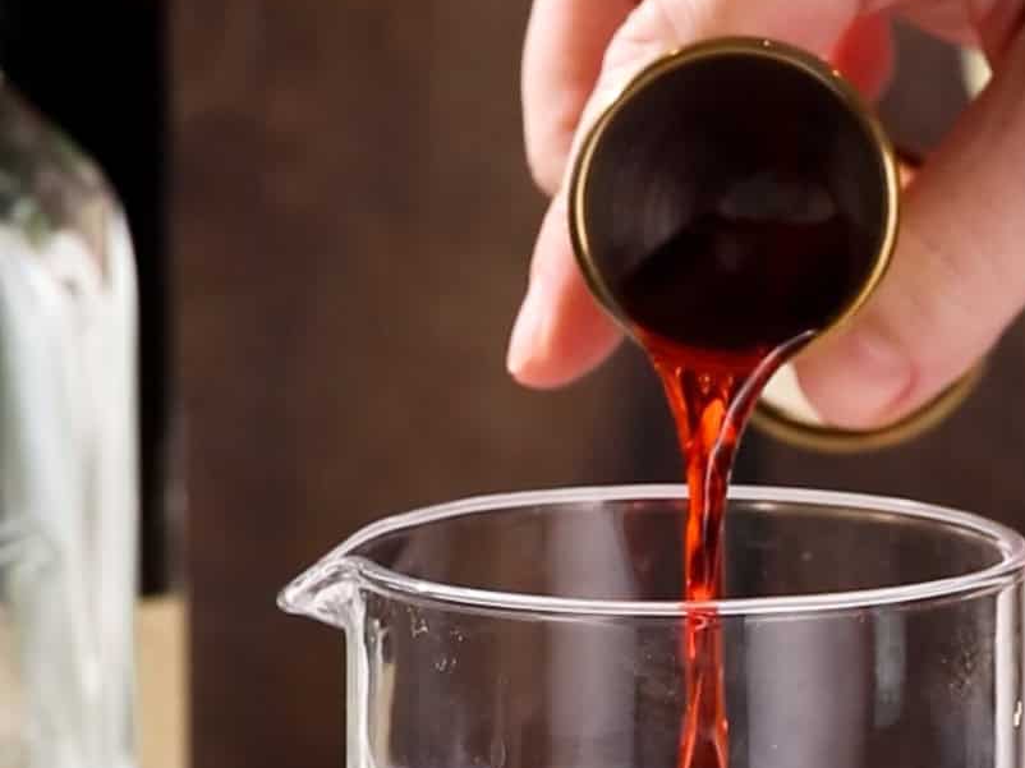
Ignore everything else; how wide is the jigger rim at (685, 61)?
4.3 cm
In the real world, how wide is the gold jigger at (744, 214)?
4.4 cm
